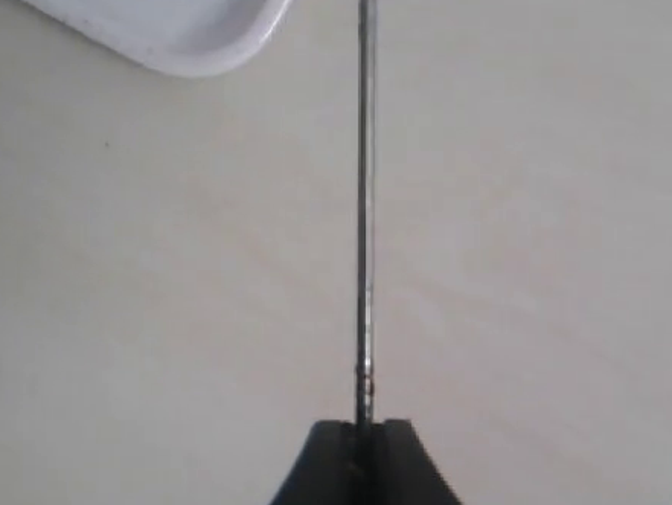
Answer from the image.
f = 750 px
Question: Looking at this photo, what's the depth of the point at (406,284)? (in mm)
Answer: 230

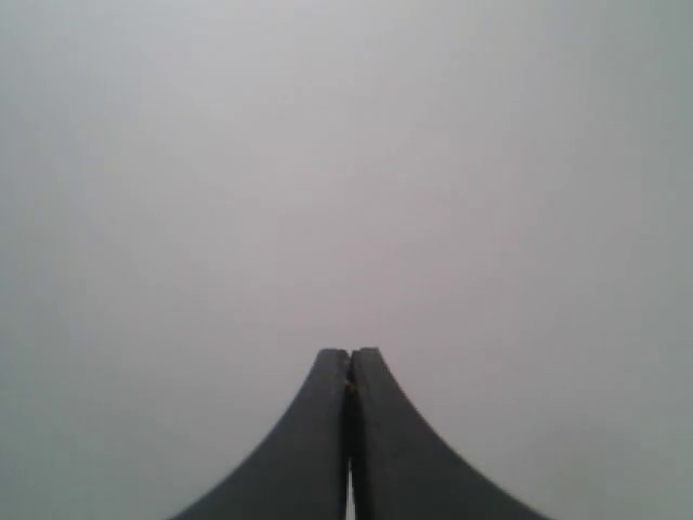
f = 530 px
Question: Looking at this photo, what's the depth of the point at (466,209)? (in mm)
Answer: 361

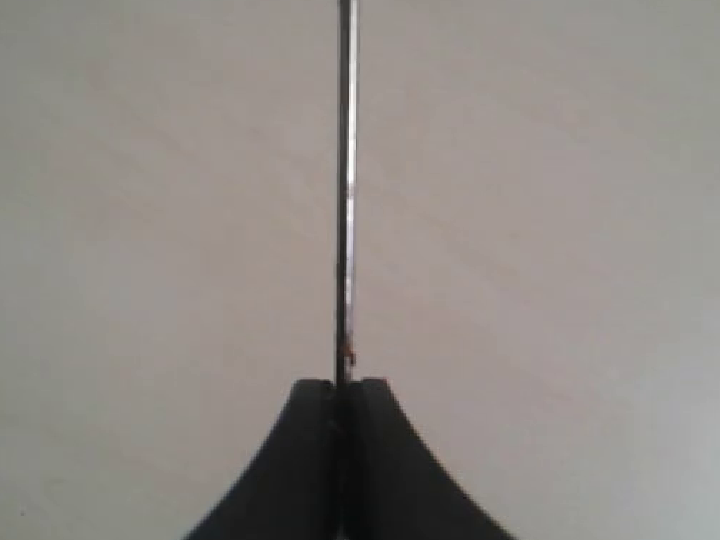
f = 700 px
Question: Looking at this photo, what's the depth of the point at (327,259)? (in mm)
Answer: 260

